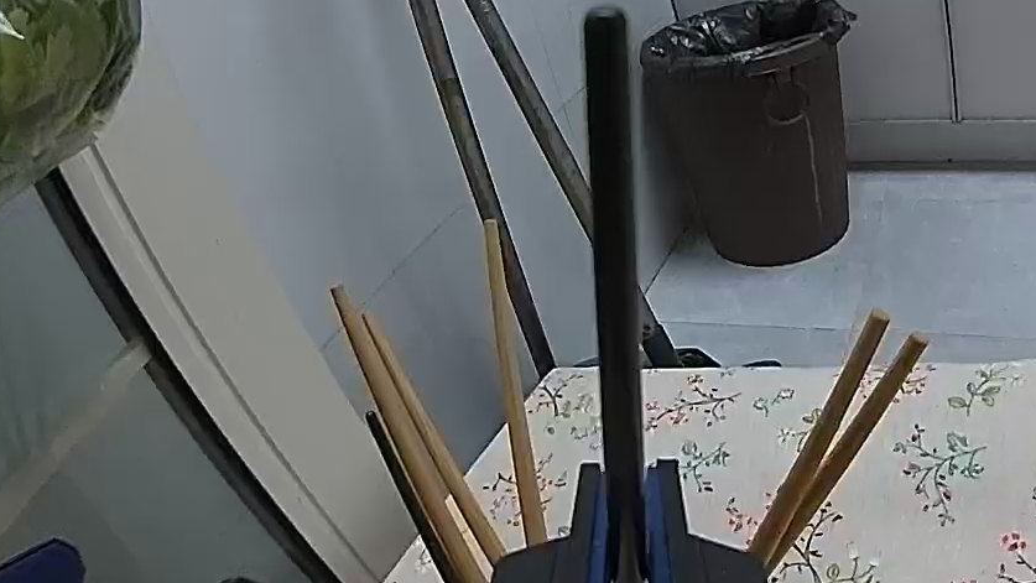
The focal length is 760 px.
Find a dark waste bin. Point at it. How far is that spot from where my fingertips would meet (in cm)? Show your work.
Where the fingertips would meet: at (634, 512), depth ≈ 12.9 cm
Dark waste bin: at (742, 84), depth ≈ 84.1 cm
Forward = object depth − fingertip depth = 84.1 − 12.9 = 71.2 cm
Right of the fingertips ≈ 12.9 cm
Down from the fingertips ≈ -28.5 cm
Total distance = √(forward² + right² + down²) = √(71.2² + 12.9² + (-28.5)²) = 77.8 cm
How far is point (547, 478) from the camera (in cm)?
42.7
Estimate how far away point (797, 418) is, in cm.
39.7
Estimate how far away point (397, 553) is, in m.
0.449
